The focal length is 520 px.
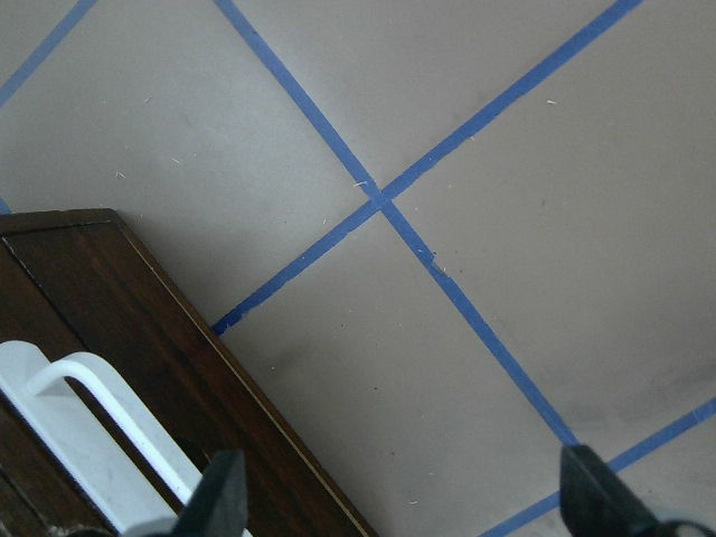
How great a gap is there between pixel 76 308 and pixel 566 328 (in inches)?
12.00

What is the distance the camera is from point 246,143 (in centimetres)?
36.5

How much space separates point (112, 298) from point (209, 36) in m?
0.189

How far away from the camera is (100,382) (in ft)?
0.740

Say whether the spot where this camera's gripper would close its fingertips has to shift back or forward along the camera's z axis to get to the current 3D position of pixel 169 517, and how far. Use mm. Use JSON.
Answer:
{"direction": "forward", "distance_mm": 89}

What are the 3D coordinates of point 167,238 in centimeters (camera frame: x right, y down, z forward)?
(-14.7, -2.0, 38.6)

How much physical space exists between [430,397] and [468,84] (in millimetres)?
217

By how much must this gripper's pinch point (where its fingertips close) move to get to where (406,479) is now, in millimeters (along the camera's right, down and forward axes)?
(20, 100, 227)

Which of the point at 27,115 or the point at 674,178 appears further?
the point at 27,115

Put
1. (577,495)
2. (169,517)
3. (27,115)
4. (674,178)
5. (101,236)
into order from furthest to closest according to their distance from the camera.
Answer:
(27,115)
(101,236)
(674,178)
(169,517)
(577,495)

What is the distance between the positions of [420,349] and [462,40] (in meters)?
0.209

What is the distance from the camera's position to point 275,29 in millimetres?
349

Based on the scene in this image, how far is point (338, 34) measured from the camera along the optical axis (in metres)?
0.343

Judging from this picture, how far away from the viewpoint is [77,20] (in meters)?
0.371

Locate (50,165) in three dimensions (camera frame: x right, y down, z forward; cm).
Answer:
(-23.9, -7.6, 39.2)

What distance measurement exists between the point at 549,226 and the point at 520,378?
4.23 inches

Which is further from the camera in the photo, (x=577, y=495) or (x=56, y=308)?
(x=56, y=308)

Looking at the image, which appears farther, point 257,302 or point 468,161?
point 257,302

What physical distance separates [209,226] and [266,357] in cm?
10.6

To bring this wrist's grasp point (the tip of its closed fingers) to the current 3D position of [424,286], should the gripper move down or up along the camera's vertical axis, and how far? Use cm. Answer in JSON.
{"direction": "up", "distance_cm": 4.5}

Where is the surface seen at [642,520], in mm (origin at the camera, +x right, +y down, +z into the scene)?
(59, 54, 109)

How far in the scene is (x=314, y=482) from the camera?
1.224 ft

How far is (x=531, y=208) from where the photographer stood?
13.44 inches

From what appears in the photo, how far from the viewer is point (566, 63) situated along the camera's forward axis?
32.4 centimetres

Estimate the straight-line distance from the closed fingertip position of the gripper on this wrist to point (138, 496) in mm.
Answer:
151

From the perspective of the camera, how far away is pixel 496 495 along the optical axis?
14.85 inches

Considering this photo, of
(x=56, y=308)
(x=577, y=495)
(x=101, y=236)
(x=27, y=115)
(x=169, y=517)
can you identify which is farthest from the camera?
(x=27, y=115)
